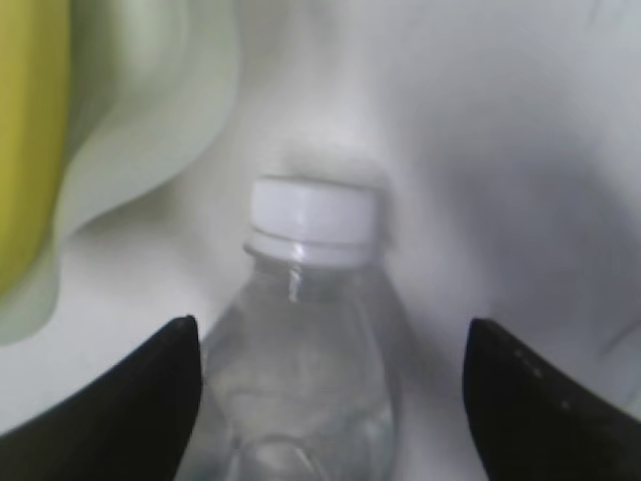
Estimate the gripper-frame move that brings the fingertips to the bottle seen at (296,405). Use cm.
left by 1.0 centimeters, down by 2.3 centimeters, forward by 1.3 centimeters
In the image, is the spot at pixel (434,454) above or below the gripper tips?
below
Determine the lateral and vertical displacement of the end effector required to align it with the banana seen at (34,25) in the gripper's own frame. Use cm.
left by 7.4 centimeters, up by 7.7 centimeters
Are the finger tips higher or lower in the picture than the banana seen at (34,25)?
lower
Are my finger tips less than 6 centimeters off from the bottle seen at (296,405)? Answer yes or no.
yes
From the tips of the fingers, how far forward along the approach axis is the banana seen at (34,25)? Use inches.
1.3 inches
